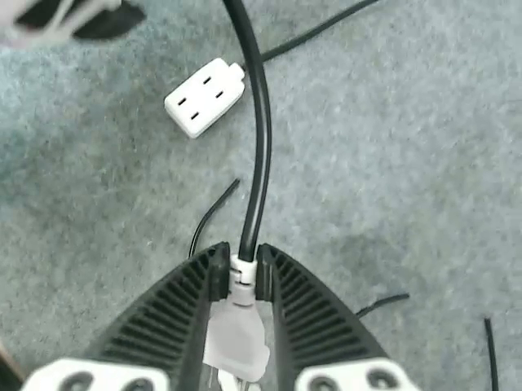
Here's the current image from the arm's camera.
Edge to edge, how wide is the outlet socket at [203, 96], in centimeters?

3.4 cm.

